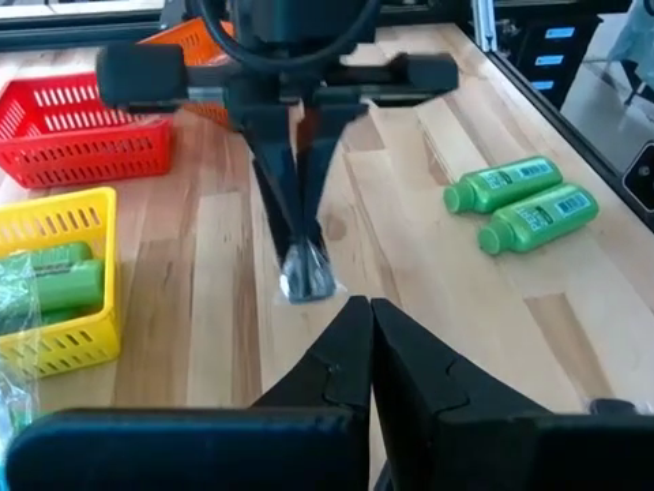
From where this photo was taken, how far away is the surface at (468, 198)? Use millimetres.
365 millimetres.
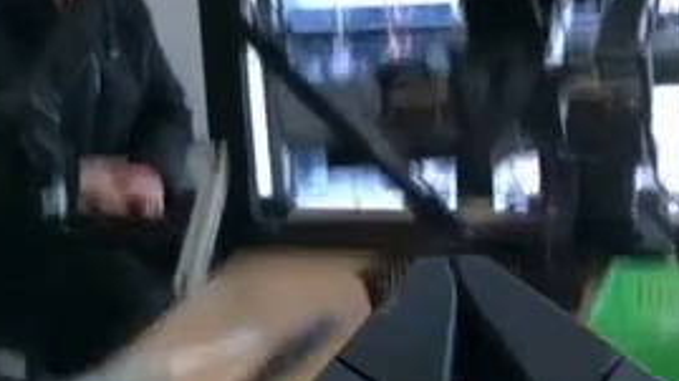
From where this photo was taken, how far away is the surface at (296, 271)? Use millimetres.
792 millimetres.
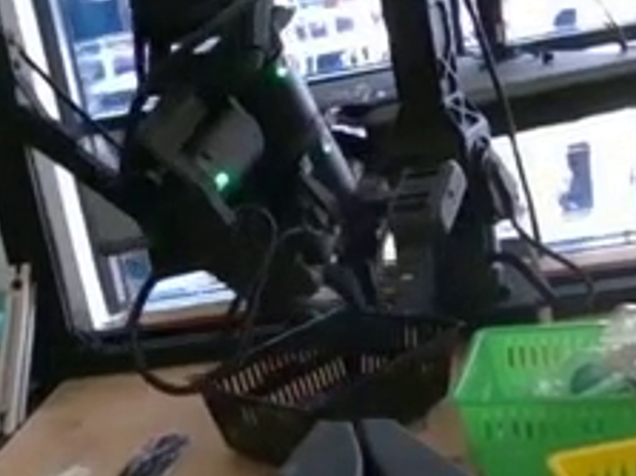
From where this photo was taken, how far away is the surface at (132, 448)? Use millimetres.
647 millimetres.
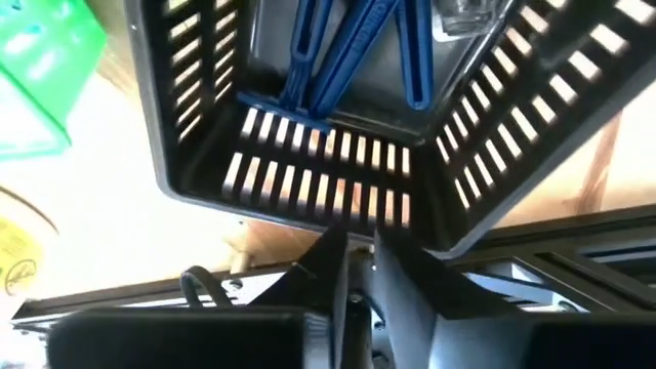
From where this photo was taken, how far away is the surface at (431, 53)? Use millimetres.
119 millimetres.
